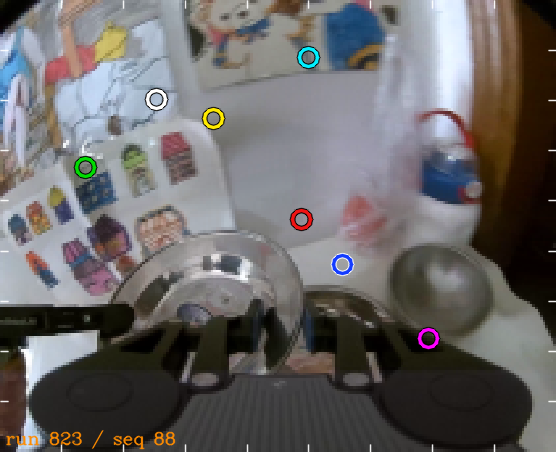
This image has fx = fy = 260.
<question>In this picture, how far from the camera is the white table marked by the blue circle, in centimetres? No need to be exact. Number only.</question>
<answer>34</answer>
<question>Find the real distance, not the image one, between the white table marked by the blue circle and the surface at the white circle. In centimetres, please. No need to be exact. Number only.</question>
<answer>31</answer>
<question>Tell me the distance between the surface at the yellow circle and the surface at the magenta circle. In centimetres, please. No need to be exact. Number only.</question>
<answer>28</answer>
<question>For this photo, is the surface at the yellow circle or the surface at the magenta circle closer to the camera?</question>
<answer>surface at the magenta circle</answer>
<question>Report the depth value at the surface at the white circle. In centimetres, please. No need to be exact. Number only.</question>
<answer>22</answer>
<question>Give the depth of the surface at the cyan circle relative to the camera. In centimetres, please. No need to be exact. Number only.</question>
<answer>24</answer>
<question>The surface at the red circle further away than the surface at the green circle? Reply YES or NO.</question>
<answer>YES</answer>
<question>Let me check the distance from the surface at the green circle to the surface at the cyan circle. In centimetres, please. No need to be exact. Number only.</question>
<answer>29</answer>
